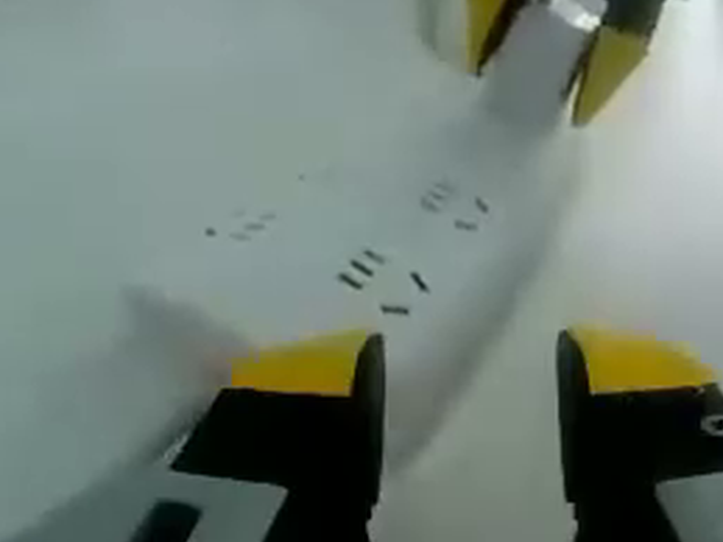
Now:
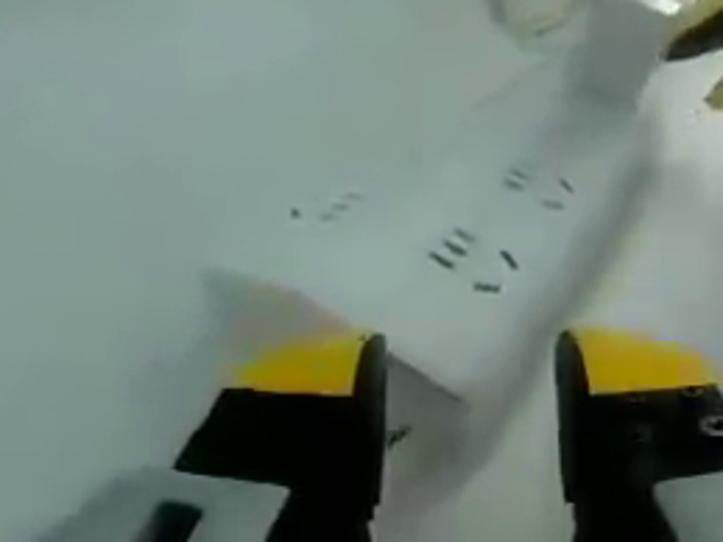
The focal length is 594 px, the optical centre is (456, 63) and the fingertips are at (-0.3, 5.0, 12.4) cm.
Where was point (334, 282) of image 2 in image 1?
[242, 301]
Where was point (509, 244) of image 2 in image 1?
[419, 265]
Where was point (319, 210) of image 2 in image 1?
[234, 229]
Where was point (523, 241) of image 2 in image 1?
[433, 263]
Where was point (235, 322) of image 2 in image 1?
[158, 339]
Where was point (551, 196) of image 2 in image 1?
[465, 217]
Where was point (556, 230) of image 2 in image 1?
[469, 251]
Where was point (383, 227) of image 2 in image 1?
[295, 247]
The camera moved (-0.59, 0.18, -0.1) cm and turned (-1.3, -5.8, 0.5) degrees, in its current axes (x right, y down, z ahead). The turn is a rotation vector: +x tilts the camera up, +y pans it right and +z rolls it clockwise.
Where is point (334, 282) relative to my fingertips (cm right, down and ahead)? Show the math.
In image 1: (242, 301)
Lens distortion: too large to triangulate
Estimated depth ~ 14.3 cm
Right of the camera ~ -3.1 cm
Down from the camera ~ 5.6 cm
From the fingertips = (right, down, depth) - fingertips = (-3.1, 5.6, 14.3) - (-0.3, 5.0, 12.4) = (-2.8, 0.6, 1.9) cm
Would closing now pinch that exact spot? no
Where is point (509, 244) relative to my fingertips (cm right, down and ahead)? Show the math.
In image 1: (419, 265)
Lens distortion: too large to triangulate
Estimated depth ~ 16.6 cm
Right of the camera = (x - centre x) * depth / focal length = (509 - 456) * 16.6 / 594 = 1.5 cm
Down from the camera = (y - centre y) * depth / focal length = (244 - 63) * 16.6 / 594 = 5.1 cm
From the fingertips = (right, down, depth) - fingertips = (1.5, 5.1, 16.6) - (-0.3, 5.0, 12.4) = (1.8, 0.1, 4.2) cm
Would closing now pinch that exact spot? no
